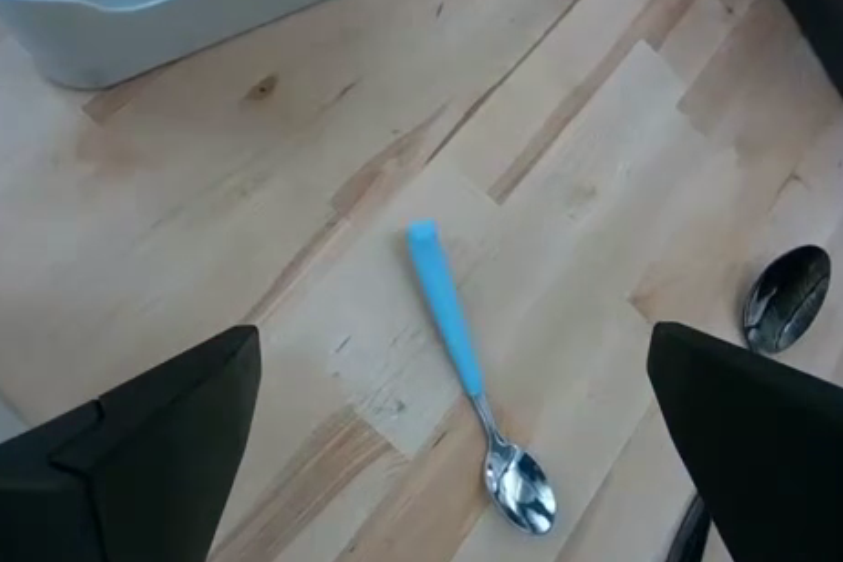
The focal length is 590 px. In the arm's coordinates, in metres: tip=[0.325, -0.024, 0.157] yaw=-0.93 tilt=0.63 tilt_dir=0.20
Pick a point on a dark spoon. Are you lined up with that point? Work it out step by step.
Dark spoon: at (789, 292)
Going straight down, the gripper lands at: (317, 361)
Error right in the image ≈ 0.262 m
Error up in the image ≈ 0.038 m
Image right, in the arm's axes = (cos(yaw), sin(yaw)) = (cos(-0.93), sin(-0.93)) = (0.598, -0.802)
Image up, in the arm's axes = (-sin(yaw), cos(yaw)) = (0.802, 0.598)
Move = error right × image right + error up × image up = 0.262 × (0.598, -0.802) + 0.038 × (0.802, 0.598) = (0.187, -0.187) m
Target = tip + move = (0.325, -0.024) + (0.187, -0.187) = (0.512, -0.211) m
Distance to move = √(0.187² + (-0.187)²) = 0.264 m
Lined up (within 0.02 m)? 0.264 ≥ 0.02, so no
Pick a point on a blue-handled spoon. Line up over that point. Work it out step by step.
Blue-handled spoon: at (517, 486)
Going straight down, the gripper lands at: (317, 361)
Error right in the image ≈ 0.094 m
Error up in the image ≈ -0.058 m
Image right, in the arm's axes = (cos(yaw), sin(yaw)) = (cos(-0.93), sin(-0.93)) = (0.598, -0.802)
Image up, in the arm's axes = (-sin(yaw), cos(yaw)) = (0.802, 0.598)
Move = error right × image right + error up × image up = 0.094 × (0.598, -0.802) + (-0.058) × (0.802, 0.598) = (0.010, -0.110) m
Target = tip + move = (0.325, -0.024) + (0.010, -0.110) = (0.335, -0.134) m
Distance to move = √(0.010² + (-0.110)²) = 0.110 m
Lined up before moving (within 0.02 m)? 0.110 ≥ 0.02, so no
